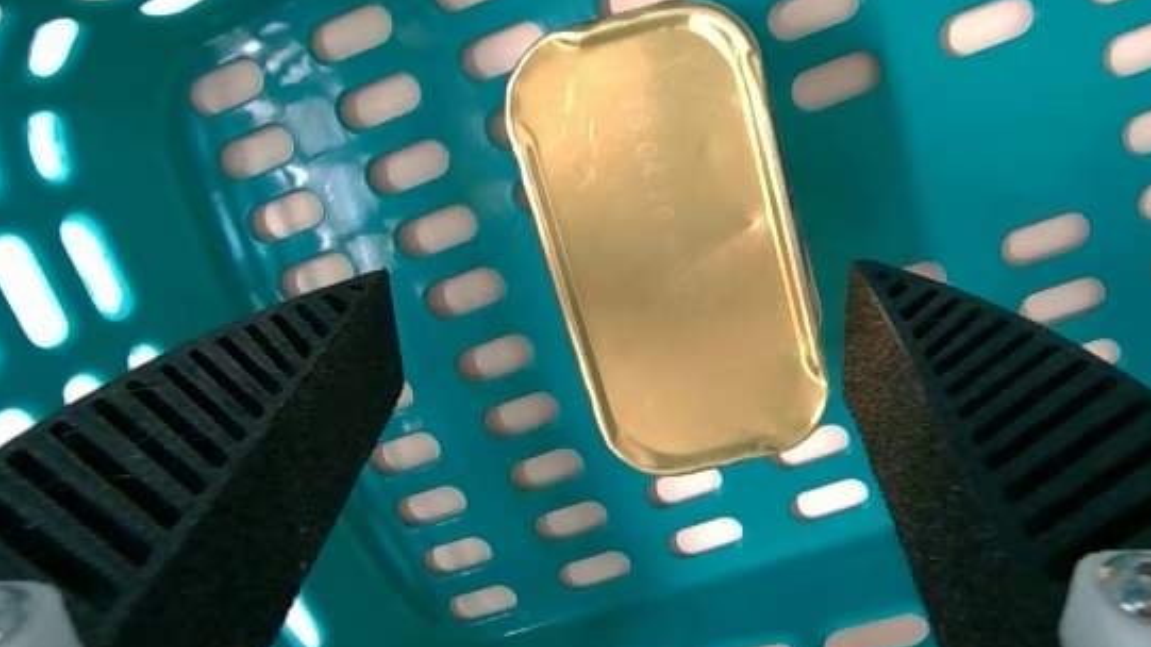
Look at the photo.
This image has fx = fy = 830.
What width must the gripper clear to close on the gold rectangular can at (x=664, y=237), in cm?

Roughly 5.1 centimetres.

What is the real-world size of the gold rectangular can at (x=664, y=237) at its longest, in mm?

Roughly 94 millimetres.

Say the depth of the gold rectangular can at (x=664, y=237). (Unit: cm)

Roughly 16.7 centimetres.

